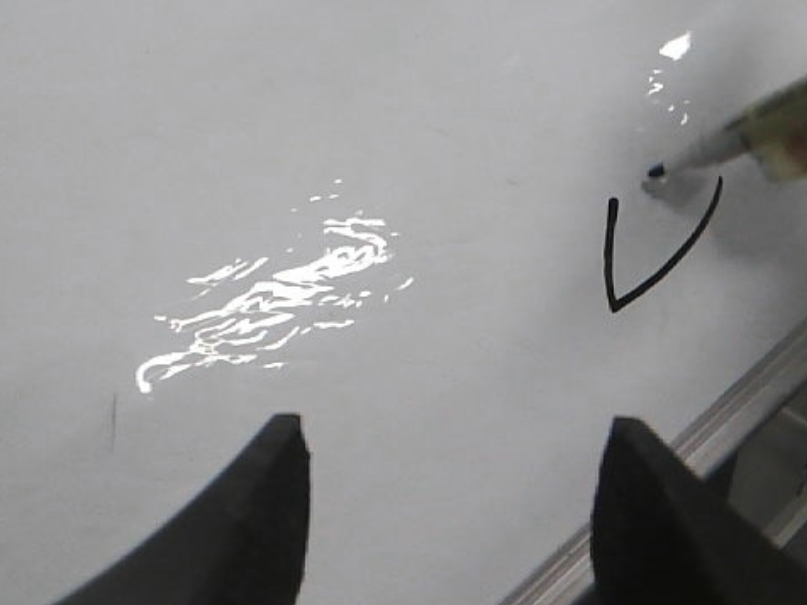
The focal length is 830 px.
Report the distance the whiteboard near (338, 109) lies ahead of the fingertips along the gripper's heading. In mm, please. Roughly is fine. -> About 169 mm, forward only.
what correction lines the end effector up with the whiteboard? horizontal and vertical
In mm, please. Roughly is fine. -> The move is 34 mm to the left and 16 mm up.
